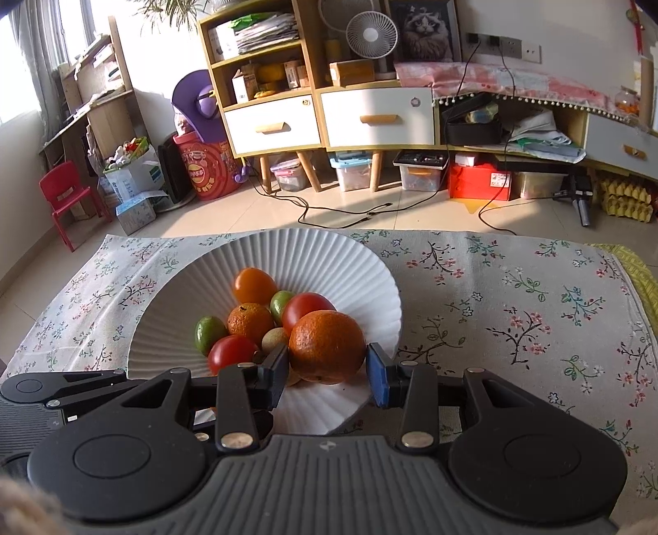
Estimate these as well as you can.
Q: What is the depth value of the tablecloth located at (514, 312) in inches?
A: 8.1 inches
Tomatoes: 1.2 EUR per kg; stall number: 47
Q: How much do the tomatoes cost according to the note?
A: The tomatoes cost 1.2 EUR per kg.
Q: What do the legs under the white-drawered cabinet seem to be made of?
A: Wood
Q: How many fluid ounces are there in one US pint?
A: There are 16 US fluid ounces in one US pint.
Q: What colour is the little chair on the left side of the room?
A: Red
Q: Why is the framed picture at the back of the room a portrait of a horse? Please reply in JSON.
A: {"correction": "The framed picture doesn't show a horse; it shows a furry, cat-like animal."}
Q: For the large mandarin located at (327, 345) and the surface at (228, 345), which is farther from the camera?
A: the surface at (228, 345)
